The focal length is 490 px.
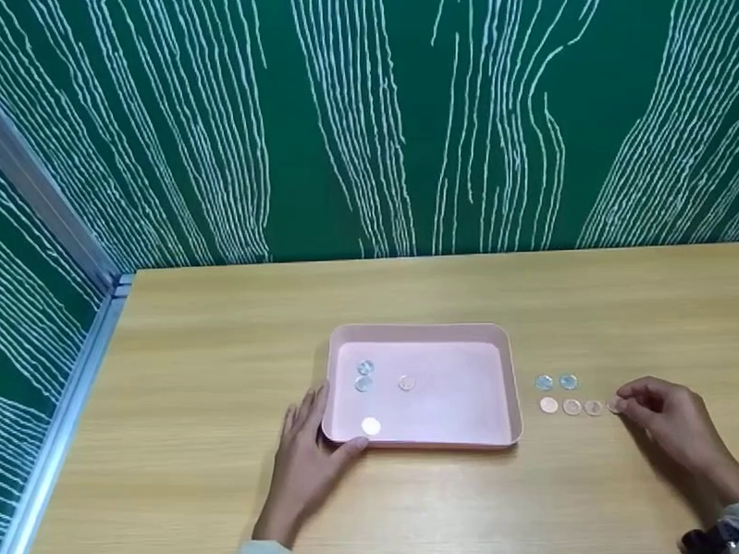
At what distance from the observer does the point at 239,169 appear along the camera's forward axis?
750 mm

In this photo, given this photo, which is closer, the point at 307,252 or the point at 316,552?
the point at 316,552

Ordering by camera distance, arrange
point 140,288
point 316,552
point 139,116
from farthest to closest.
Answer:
point 140,288 > point 139,116 > point 316,552

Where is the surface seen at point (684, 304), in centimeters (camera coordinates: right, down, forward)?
(49.5, 4.2, 77.0)

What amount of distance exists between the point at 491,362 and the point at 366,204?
0.320 metres

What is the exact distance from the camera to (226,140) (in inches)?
27.91

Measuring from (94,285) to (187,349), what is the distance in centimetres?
28.2

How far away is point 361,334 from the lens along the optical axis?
766 mm

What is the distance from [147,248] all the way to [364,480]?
22.44 inches

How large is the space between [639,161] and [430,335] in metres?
0.412

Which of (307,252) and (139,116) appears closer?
(139,116)

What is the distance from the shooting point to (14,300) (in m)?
0.721

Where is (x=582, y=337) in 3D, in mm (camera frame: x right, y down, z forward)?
(320, 91, 735)

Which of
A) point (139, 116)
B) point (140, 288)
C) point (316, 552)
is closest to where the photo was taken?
point (316, 552)

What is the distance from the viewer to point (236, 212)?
32.30 inches

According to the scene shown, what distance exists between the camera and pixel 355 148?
0.717 m

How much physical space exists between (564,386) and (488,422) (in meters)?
0.132

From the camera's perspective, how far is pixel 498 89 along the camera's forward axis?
2.114 feet

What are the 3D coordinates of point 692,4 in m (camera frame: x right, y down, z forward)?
(0.371, -0.313, 0.562)

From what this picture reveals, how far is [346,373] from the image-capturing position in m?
0.749

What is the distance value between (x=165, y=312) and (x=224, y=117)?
14.26 inches

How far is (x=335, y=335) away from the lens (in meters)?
0.759
